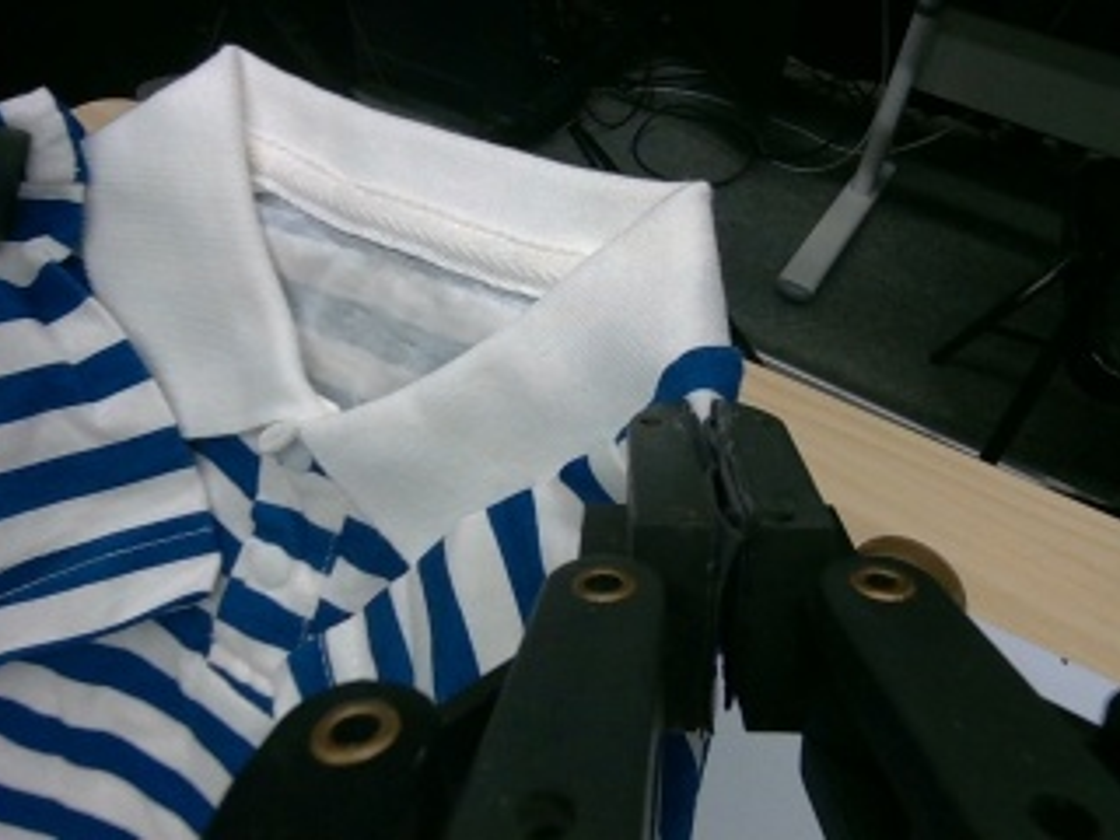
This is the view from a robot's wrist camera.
Question: gripper aperture needed for the collar?
[A] 3 inches
[B] 1 inch
Answer: [A] 3 inches

